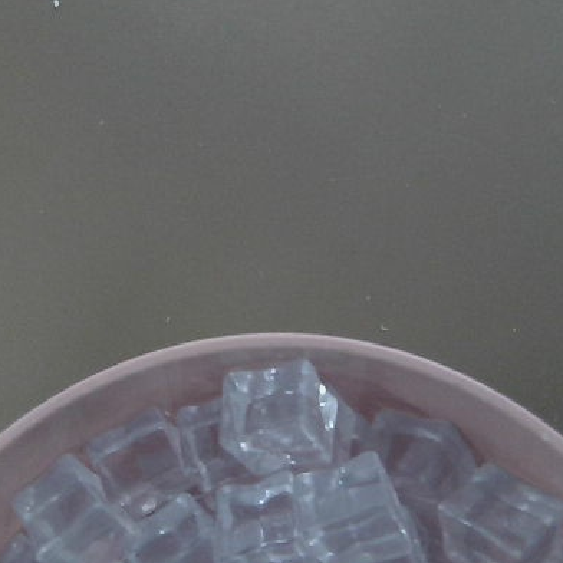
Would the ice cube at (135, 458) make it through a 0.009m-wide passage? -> no
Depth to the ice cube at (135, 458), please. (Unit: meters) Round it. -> 0.19
